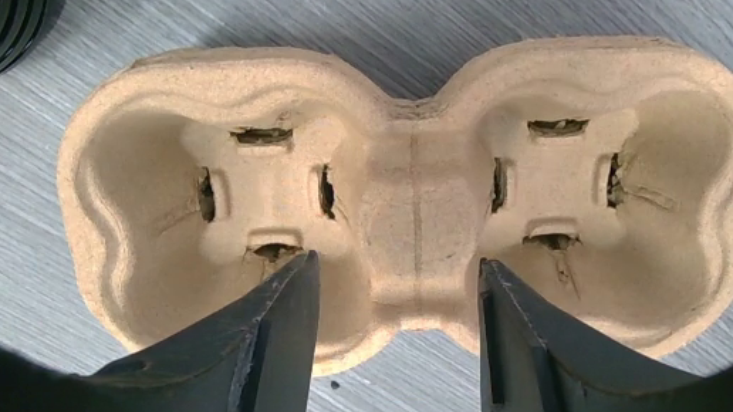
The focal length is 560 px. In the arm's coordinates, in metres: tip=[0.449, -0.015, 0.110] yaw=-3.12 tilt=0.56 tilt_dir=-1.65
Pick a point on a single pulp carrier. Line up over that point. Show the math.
Single pulp carrier: at (414, 168)
Going straight down, the gripper lands at: (394, 239)
Offset right in the picture ≈ 0.005 m
Offset up in the picture ≈ 0.023 m
Picture right, in the arm's axes = (cos(yaw), sin(yaw)) = (cos(-3.12), sin(-3.12)) = (-1.000, -0.022)
Picture up, in the arm's axes = (-sin(yaw), cos(yaw)) = (0.022, -1.000)
Move = offset right × picture right + offset up × picture up = 0.005 × (-1.000, -0.022) + 0.023 × (0.022, -1.000) = (-0.004, -0.023) m
Target = tip + move = (0.449, -0.015) + (-0.004, -0.023) = (0.445, -0.038) m
Length of the move = √((-0.004)² + (-0.023)²) = 0.023 m
Lined up to begin with (within 0.02 m)? 0.023 ≥ 0.02, so no
